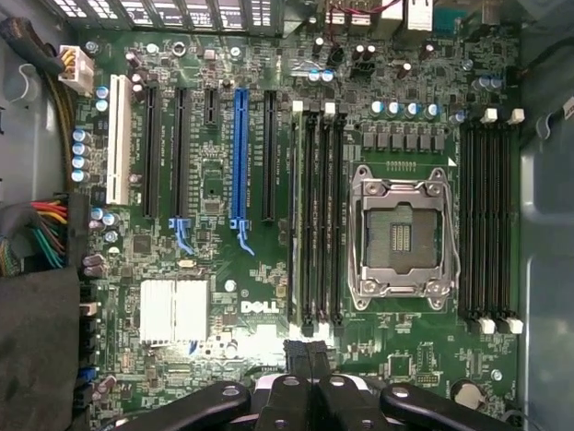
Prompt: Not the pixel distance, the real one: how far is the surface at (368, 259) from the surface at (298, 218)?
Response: Just about 58 mm.

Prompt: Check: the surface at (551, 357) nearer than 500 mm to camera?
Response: yes

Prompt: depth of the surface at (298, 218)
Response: 259 mm from the camera.

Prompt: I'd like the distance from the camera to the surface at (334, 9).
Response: I'd estimate 251 mm.

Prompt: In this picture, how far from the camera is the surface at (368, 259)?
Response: About 260 mm.

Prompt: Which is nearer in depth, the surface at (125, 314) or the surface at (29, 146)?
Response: The surface at (29, 146) sits closer.

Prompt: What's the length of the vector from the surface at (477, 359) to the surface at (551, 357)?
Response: Roughly 46 mm.

